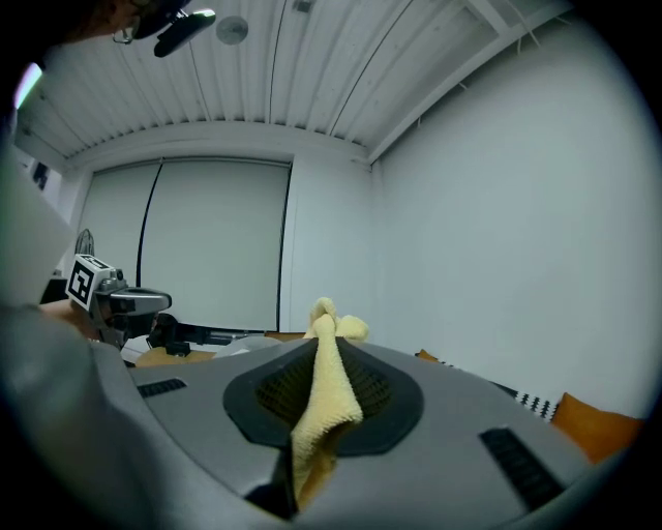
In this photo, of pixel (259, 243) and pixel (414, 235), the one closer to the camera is pixel (414, 235).
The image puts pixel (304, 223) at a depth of 1.6 metres.
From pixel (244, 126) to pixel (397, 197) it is 2.0 metres.
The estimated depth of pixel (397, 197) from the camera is 1.5 metres.
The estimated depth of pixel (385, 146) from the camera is 1.5 metres.
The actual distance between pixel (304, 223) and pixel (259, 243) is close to 0.5 metres.
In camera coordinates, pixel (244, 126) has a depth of 1.4 metres.
